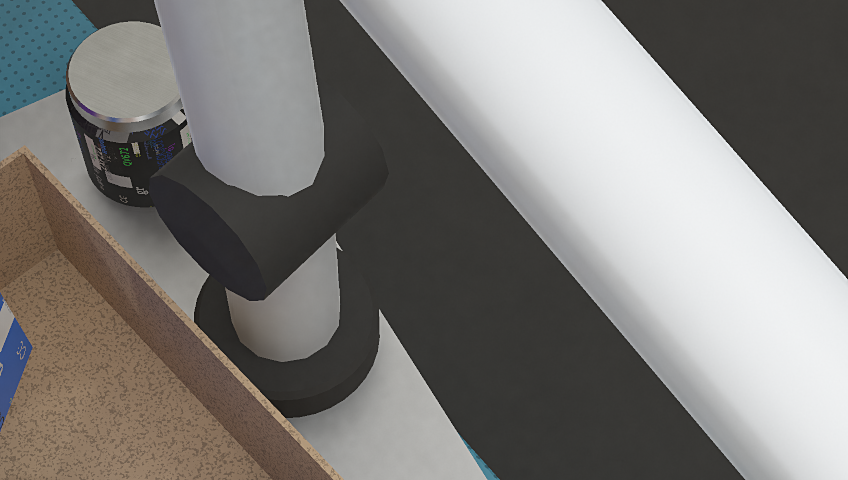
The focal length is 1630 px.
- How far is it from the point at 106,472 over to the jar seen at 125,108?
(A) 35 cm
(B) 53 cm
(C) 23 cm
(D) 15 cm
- C
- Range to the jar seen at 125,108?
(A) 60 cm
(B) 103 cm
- B
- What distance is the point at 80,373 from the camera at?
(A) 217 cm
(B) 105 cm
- B
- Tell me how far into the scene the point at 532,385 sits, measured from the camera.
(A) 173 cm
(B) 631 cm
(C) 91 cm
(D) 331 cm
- A
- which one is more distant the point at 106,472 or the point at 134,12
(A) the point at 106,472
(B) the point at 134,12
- B
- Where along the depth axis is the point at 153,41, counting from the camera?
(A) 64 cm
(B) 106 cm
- B
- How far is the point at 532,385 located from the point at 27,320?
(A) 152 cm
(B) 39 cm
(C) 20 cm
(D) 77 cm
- D
